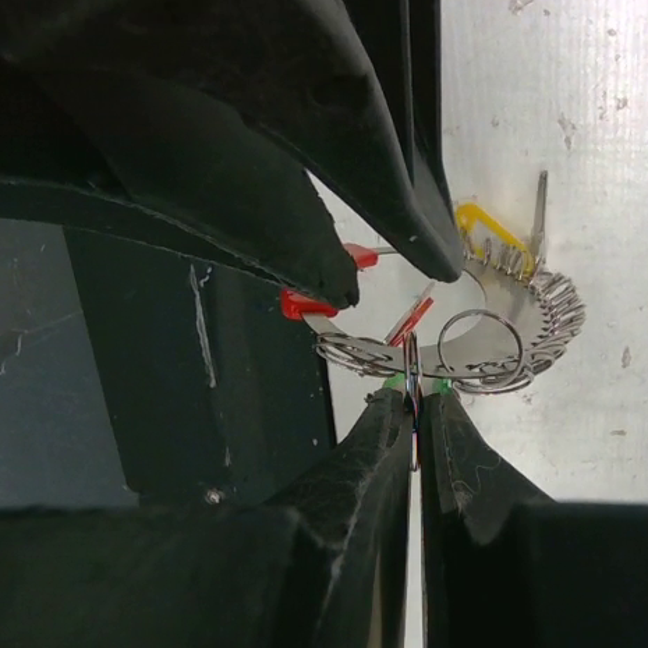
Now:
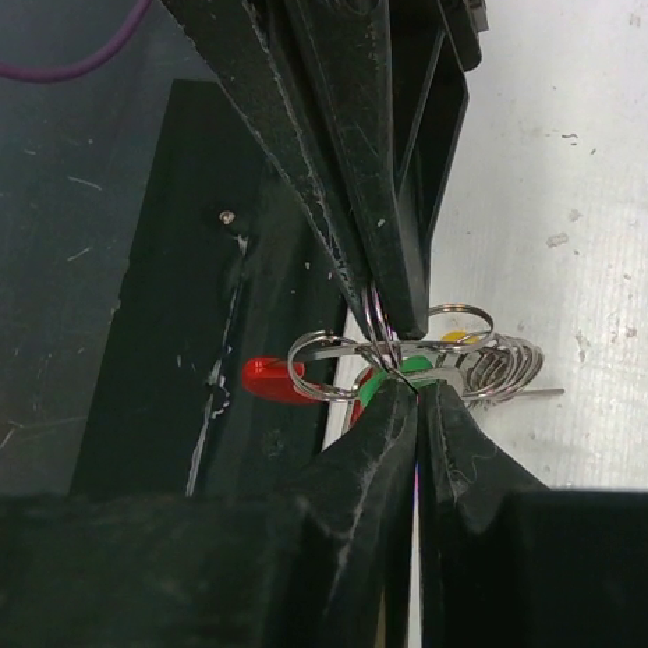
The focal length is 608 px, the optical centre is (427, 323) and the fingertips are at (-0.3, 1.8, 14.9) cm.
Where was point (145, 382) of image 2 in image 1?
[121, 266]
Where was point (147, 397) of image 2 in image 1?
[129, 281]
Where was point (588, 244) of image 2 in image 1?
out of view
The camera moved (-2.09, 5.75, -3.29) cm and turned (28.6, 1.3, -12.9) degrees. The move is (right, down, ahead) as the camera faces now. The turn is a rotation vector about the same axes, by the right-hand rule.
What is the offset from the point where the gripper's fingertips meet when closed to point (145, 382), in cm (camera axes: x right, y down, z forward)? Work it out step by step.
In image 1: (121, 266)
Lens distortion: small
Without the rotation = (121, 266) rotated by (-28.6, -1.3, 12.9) degrees = (73, 505)
Disparity in y = 505 − 382 = 123 px
Pixels from centre = 505 − 323 = 182 px
Depth = (focal length × move down − pixels from centre × move ahead) / disparity = (608 × 5.75 − 182 × (-3.29)) / 123 = (3496 − (-598.78)) / 123 = 4094.78 / 123 = 33.3 cm
Right of the camera ≈ -15.6 cm
Down from the camera ≈ 3.3 cm
From the fingertips = (right, down, depth) − fingertips = (-15.6, 3.3, 33.3) − (-0.3, 1.8, 14.9) = (-15.3, 1.5, 18.4) cm
Between the fingers? no
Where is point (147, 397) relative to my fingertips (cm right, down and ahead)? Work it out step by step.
In image 1: (129, 281)
Lens distortion: small
Without the rotation = (129, 281) rotated by (-28.6, -1.3, 12.9) degrees = (73, 523)
Disparity in y = 523 − 397 = 126 px
Pixels from centre = 523 − 323 = 200 px
Depth = (focal length × move down − pixels from centre × move ahead) / disparity = (608 × 5.75 − 200 × (-3.29)) / 126 = (3496 − (-658)) / 126 = 4154 / 126 = 33.0 cm
Right of the camera ≈ -15.4 cm
Down from the camera ≈ 4.1 cm
From the fingertips = (right, down, depth) − fingertips = (-15.4, 4.1, 33.0) − (-0.3, 1.8, 14.9) = (-15.1, 2.3, 18.1) cm
Between the fingers? no
